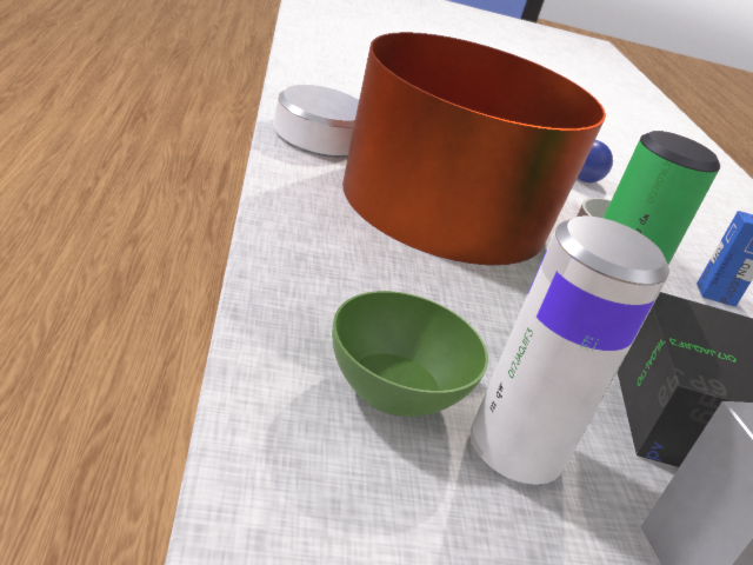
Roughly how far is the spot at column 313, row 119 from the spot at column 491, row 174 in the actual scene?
18.8 cm
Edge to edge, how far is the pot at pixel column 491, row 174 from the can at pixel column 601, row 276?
16.1 cm
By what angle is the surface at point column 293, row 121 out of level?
90°
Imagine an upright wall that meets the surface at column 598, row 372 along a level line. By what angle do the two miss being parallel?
0°
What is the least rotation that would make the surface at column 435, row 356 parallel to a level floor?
52°
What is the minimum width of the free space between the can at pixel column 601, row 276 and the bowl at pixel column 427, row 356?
0.5 cm
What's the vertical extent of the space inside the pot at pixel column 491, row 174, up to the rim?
11.1 cm
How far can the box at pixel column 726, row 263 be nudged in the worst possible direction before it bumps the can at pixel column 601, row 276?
26.7 cm
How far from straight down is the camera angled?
58°
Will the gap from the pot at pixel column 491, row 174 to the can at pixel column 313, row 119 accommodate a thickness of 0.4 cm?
yes
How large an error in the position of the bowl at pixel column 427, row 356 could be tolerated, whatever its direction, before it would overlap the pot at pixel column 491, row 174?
12.0 cm
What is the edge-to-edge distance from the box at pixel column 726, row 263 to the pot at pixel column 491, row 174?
12.8 cm
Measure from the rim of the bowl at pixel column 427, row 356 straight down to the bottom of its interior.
3.2 cm
